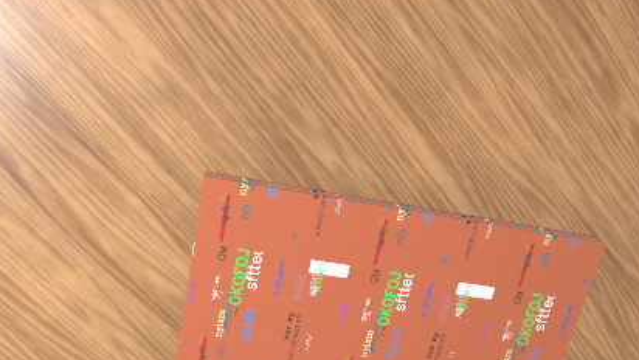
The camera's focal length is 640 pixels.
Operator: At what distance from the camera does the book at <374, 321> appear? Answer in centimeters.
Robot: about 38.2 centimeters
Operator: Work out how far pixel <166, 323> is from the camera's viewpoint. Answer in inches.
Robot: about 15.0 inches
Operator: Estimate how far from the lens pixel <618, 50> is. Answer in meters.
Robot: about 0.359 meters
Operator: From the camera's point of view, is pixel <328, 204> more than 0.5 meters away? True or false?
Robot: false
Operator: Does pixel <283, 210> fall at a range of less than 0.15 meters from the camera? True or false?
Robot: false
